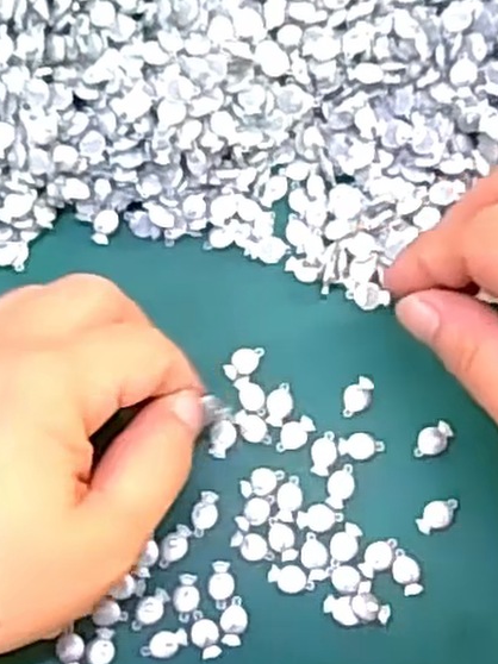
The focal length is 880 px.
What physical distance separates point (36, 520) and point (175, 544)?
7.8 centimetres

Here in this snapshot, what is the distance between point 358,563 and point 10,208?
0.16 m

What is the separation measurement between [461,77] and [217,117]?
82 mm

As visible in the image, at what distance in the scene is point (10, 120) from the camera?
29.2 cm

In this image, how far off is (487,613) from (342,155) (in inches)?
6.20

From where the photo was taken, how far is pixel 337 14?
300 millimetres

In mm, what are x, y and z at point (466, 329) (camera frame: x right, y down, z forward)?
(58, -1, 234)

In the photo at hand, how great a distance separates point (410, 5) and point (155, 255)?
122 millimetres

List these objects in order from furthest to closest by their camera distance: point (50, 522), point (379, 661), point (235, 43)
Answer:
1. point (235, 43)
2. point (379, 661)
3. point (50, 522)

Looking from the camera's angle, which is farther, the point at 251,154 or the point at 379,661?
the point at 251,154

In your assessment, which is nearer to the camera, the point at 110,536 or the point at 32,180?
the point at 110,536

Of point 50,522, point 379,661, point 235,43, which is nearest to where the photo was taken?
point 50,522

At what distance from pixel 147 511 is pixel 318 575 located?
0.07m

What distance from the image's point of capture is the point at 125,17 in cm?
29.0

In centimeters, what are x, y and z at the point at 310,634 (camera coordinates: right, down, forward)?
(1.9, 9.3, 26.6)

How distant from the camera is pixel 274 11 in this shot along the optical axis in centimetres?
29.8

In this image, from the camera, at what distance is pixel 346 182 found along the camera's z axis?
303 mm

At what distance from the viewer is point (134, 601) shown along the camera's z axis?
26.9 centimetres

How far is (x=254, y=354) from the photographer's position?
29.0 centimetres

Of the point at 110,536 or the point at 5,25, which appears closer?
the point at 110,536

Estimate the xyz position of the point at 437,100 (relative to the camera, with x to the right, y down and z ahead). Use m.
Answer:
(0.063, -0.077, 0.296)

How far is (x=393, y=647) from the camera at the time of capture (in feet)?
0.87

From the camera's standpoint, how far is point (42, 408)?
0.20 meters
